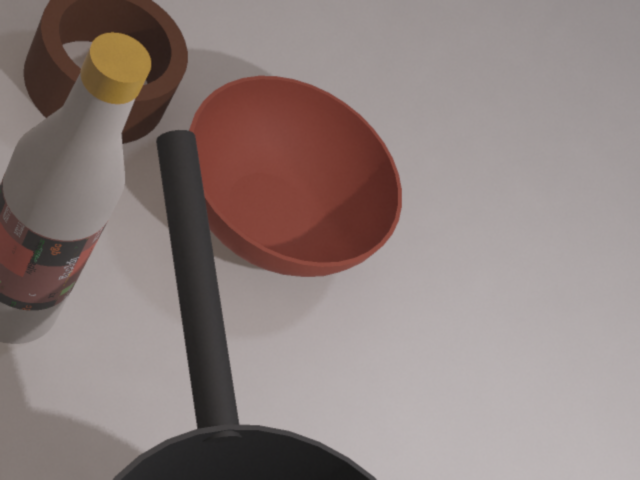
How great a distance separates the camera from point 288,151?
0.980m

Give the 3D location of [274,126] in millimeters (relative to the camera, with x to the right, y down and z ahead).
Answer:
(-31, -79, 975)

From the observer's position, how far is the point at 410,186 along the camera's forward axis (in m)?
1.025

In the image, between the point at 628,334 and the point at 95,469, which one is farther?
the point at 628,334

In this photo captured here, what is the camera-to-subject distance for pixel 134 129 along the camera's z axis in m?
0.930

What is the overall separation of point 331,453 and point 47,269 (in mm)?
183

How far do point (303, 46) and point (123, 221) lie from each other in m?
0.233

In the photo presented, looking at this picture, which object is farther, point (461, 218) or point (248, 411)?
point (461, 218)

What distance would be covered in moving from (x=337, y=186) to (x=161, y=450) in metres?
0.325

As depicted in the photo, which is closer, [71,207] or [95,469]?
[71,207]

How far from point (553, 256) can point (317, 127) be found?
0.682 ft

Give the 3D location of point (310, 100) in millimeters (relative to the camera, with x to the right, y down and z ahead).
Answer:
(-7, -96, 969)

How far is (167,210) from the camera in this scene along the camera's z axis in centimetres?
76.3

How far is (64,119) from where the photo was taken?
2.280ft

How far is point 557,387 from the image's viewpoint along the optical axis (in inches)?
38.48

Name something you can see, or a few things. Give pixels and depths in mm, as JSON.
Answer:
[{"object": "bowl", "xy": [294, 177], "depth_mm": 978}]

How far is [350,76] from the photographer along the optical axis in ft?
3.484

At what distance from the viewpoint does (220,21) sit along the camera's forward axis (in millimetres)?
1038
